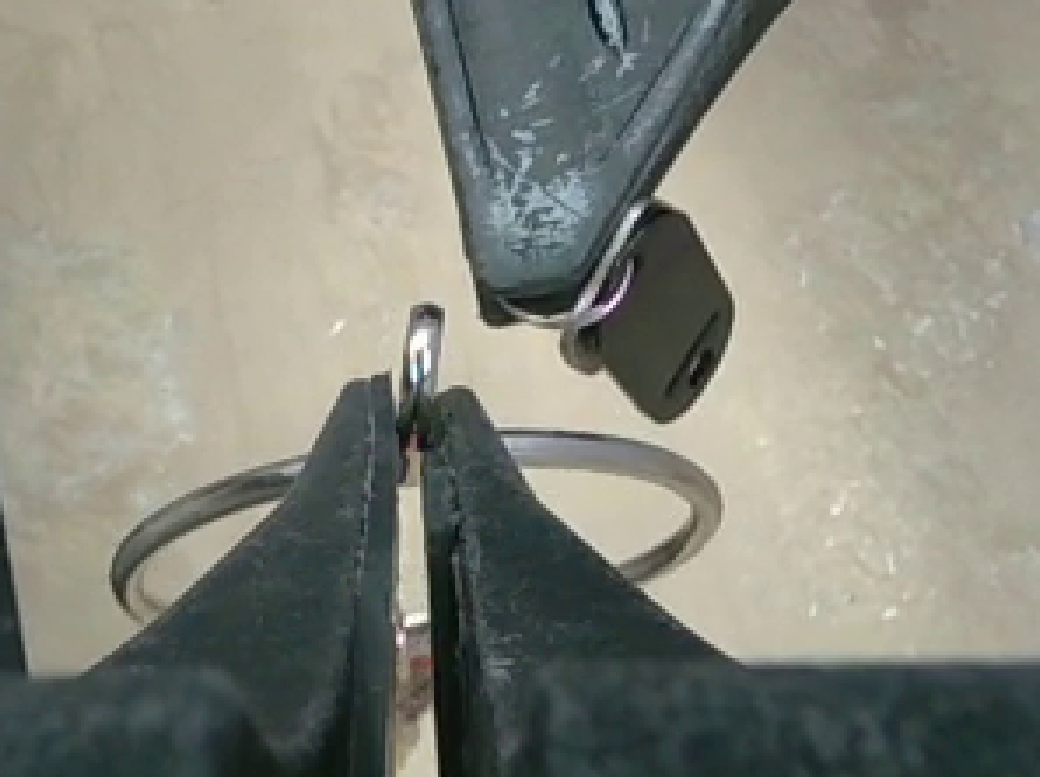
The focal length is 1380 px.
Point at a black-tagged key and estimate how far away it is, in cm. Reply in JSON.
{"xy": [663, 341], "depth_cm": 19.1}
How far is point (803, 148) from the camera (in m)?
0.574
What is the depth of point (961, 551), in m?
0.480
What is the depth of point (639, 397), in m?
0.194
